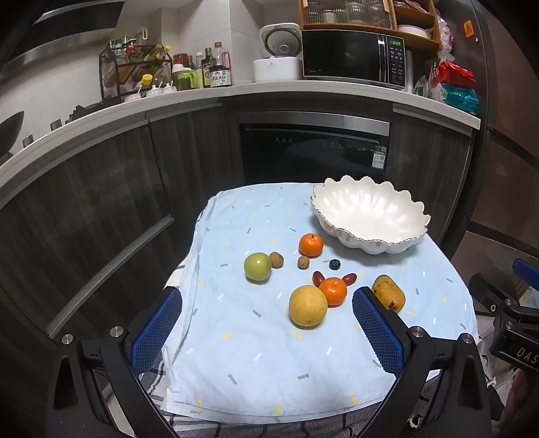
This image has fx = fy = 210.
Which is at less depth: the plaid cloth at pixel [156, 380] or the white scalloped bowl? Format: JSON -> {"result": "plaid cloth"}
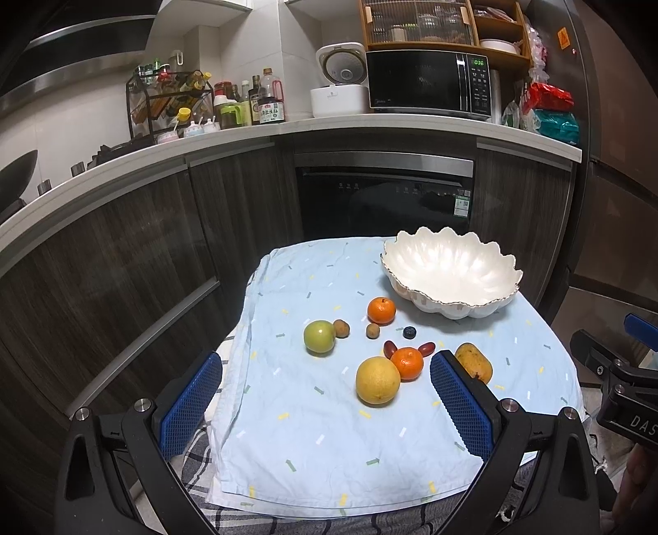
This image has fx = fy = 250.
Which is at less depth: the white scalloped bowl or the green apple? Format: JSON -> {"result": "green apple"}
